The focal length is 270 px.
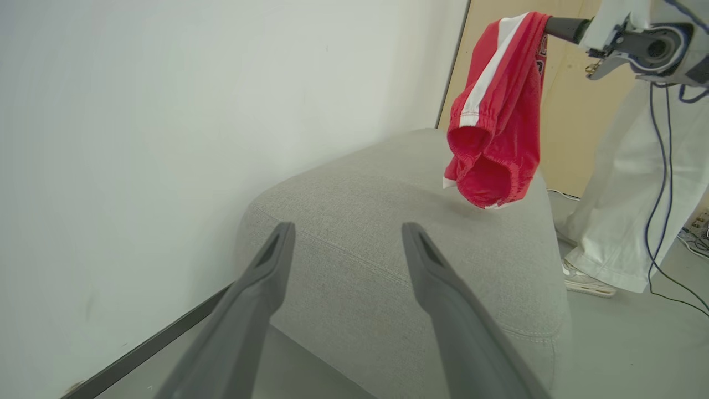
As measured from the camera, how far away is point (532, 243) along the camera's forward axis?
419 millimetres

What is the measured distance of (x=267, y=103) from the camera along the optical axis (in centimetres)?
55.1

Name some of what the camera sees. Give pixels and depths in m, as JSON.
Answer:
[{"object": "tan panel", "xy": [571, 111], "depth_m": 1.488}, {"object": "grey seat", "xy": [388, 239], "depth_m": 0.389}]

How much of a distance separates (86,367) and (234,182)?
0.393 m

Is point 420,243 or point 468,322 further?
point 420,243

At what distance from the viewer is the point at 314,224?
420mm

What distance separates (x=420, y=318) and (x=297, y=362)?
0.350m

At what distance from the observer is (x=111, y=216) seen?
379 mm

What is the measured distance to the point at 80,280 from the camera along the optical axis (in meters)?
0.369

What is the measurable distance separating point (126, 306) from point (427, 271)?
1.888 feet

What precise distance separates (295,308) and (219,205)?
26.3 cm

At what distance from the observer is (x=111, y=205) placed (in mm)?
375

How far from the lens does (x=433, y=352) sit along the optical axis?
0.326 metres

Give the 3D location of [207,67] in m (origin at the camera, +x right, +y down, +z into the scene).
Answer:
(-0.234, -0.199, 0.422)

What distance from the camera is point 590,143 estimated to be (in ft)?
4.896

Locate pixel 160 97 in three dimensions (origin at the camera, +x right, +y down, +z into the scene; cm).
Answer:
(-28.1, -13.7, 38.1)

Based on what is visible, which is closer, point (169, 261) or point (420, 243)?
point (420, 243)

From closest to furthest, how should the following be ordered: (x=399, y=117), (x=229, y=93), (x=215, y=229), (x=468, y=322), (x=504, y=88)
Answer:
1. (x=468, y=322)
2. (x=504, y=88)
3. (x=229, y=93)
4. (x=215, y=229)
5. (x=399, y=117)
